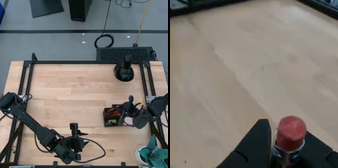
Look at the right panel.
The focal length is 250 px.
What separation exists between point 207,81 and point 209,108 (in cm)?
5.6

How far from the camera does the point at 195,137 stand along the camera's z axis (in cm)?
29.6

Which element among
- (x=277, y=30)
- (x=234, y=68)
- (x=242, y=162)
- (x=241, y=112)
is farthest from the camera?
(x=277, y=30)

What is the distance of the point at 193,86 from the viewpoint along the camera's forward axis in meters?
0.365

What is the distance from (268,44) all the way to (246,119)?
179 mm

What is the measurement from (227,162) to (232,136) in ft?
0.769

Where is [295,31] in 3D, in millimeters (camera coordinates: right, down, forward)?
(79, -100, 490)

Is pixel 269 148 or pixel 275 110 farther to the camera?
pixel 275 110

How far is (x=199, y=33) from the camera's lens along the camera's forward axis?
48.1cm

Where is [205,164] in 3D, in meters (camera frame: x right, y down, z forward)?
(-0.052, 0.086, 0.268)

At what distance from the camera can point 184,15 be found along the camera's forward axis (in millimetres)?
543

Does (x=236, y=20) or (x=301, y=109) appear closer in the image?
(x=301, y=109)

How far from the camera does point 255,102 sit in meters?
0.340

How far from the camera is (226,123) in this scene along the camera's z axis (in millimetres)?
312

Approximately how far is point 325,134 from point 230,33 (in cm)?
27.4

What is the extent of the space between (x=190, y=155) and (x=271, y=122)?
0.104 m

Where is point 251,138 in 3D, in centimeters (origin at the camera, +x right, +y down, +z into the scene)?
(-0.1, 1.8, 8.4)

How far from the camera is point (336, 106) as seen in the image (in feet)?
1.103

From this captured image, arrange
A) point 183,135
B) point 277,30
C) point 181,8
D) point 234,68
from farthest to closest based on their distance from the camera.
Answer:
point 181,8, point 277,30, point 234,68, point 183,135

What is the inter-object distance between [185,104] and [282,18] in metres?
0.297

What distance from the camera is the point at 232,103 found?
0.339 metres

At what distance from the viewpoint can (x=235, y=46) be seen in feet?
1.467

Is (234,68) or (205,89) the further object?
(234,68)
